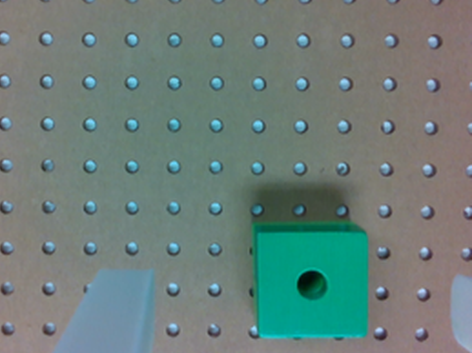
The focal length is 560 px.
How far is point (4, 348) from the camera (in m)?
0.347
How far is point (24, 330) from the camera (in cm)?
34.6
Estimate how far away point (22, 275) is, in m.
0.343
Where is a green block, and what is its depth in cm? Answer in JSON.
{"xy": [310, 266], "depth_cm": 4.7}
